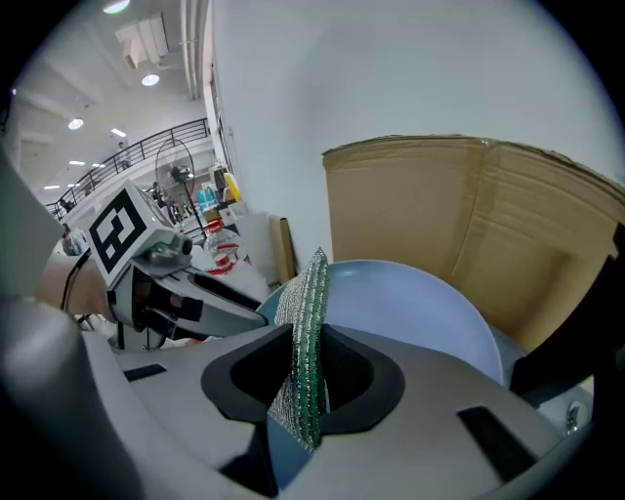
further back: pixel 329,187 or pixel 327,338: Pixel 329,187.
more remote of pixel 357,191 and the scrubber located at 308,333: Pixel 357,191.
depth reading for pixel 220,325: 4.2 inches.
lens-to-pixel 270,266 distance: 37.9 inches.
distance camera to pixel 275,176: 24.2 inches.
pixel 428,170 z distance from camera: 5.9 inches.
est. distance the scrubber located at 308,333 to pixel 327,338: 0.5 inches.
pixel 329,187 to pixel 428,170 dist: 9.0 inches.
